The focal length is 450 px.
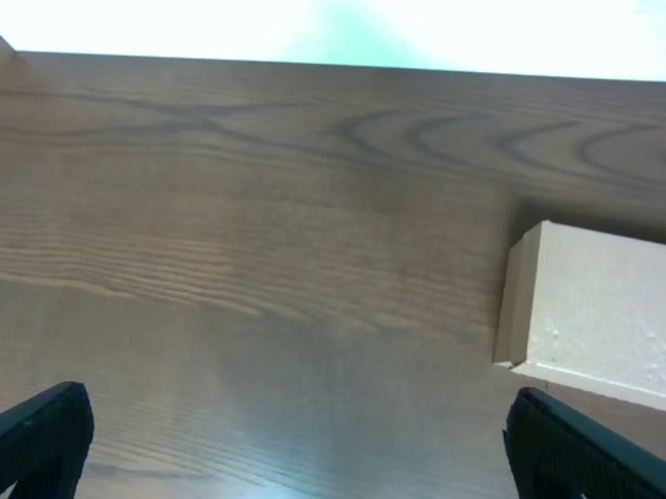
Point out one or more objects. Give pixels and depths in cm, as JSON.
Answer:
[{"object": "container", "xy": [626, 333], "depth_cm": 41.1}]

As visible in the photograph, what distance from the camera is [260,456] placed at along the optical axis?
19.05 inches

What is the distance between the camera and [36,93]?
2.085 feet

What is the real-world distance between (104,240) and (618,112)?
0.671m

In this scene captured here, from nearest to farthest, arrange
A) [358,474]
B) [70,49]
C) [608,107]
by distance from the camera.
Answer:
[358,474]
[608,107]
[70,49]

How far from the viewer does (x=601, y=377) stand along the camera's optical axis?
0.399 meters

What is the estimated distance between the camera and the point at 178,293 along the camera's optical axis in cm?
54.1

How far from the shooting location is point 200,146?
59.8 centimetres

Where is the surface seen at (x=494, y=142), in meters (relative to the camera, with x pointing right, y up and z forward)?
(0.201, 0.135, 0.582)

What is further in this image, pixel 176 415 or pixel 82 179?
pixel 82 179

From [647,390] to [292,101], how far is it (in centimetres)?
50.0

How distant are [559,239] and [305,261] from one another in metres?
0.269

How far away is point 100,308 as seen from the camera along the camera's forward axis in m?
0.538

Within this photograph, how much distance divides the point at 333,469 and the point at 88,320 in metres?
0.341

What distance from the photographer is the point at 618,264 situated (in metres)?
0.430

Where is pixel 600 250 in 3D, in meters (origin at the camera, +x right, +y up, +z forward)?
(0.244, -0.001, 0.434)

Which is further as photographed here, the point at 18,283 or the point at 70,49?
the point at 70,49

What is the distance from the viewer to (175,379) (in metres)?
0.510
